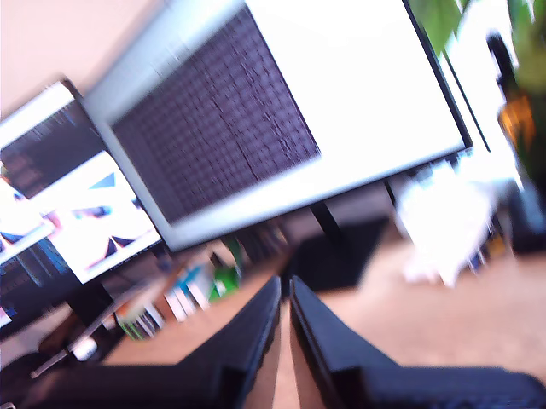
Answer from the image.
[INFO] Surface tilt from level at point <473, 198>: 43 deg
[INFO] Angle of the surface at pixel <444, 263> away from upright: 63 deg
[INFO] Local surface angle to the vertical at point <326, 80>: 8 deg
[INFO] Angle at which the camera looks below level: 15 deg
